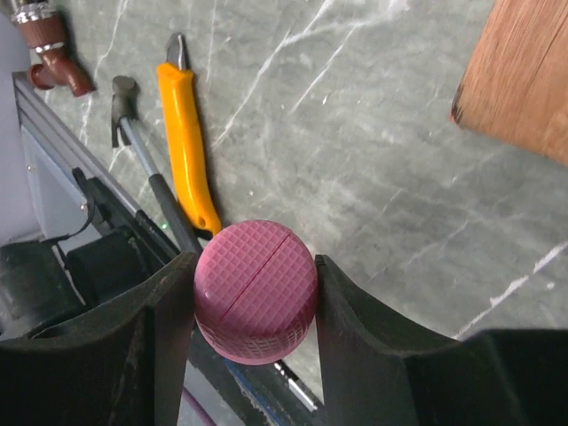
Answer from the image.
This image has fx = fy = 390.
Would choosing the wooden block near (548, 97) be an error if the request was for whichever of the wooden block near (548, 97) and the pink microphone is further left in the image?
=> Yes
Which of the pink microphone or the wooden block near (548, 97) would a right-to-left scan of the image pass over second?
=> The pink microphone
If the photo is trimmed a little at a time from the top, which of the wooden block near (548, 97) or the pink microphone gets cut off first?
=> The wooden block
